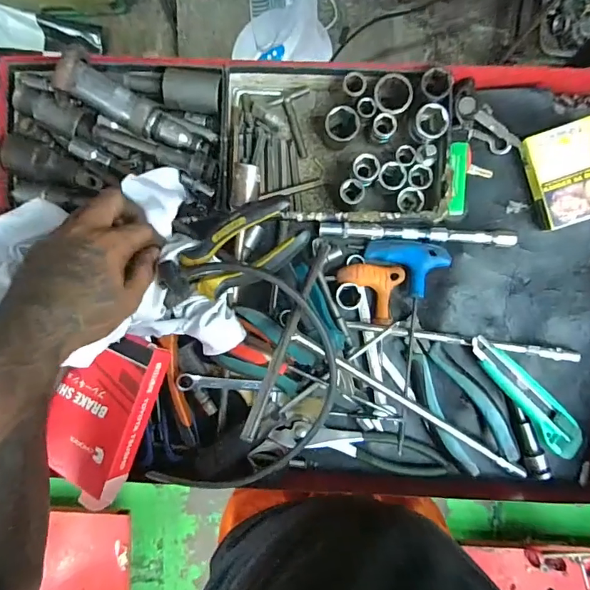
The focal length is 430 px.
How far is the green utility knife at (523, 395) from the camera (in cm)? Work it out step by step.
Edges: (478, 336), (575, 457)
True size parallel to the image plane ≈ 15.2 cm
Apparent size = √((575 − 478)² + (457 − 336)²) = 155 px
Distance from the camera = focal length × true size ÷ apparent size = 430 × 15.2 ÷ 155 = 42.2 cm
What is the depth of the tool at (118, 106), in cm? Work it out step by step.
Edges: (58, 63), (201, 150)
True size parallel to the image plane ≈ 15.5 cm
Apparent size = √((201 − 58)² + (150 − 63)²) = 167 px
Distance from the camera = focal length × true size ÷ apparent size = 430 × 15.5 ÷ 167 = 39.9 cm
